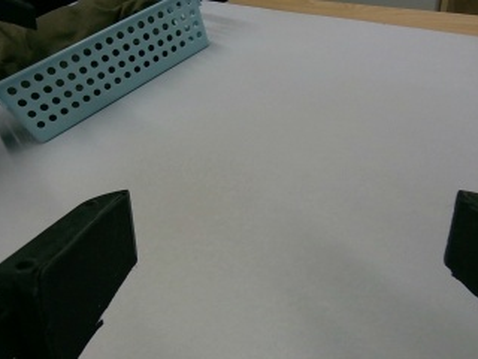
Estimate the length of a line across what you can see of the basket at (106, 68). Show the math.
Physical span ≈ 27.1 cm
Edge pixels: (3, 107), (206, 33)
Apparent span = √((206 − 3)² + (107 − 33)²) = 216 px
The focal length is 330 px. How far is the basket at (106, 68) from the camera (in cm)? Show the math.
Distance from the camera = focal length × physical span / apparent span = 330 × 27.1 / 216 = 41.4 cm
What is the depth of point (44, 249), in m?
0.063
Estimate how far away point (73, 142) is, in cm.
37.8
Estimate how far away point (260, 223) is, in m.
0.232
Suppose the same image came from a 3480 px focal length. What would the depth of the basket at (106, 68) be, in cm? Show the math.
Distance from the camera = focal length × physical span / apparent span = 3480 × 27.1 / 216 = 436.6 cm
